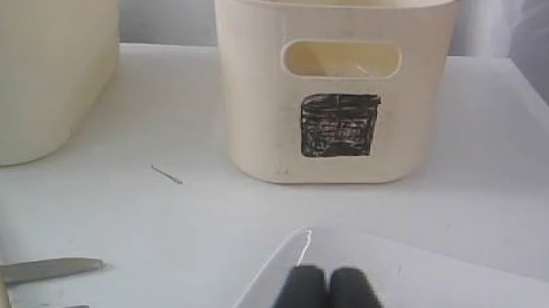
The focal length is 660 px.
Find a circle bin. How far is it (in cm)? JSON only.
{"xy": [333, 63], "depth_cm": 63.0}
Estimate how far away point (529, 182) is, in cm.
48.9
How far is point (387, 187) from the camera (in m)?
0.470
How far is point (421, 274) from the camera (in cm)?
38.1
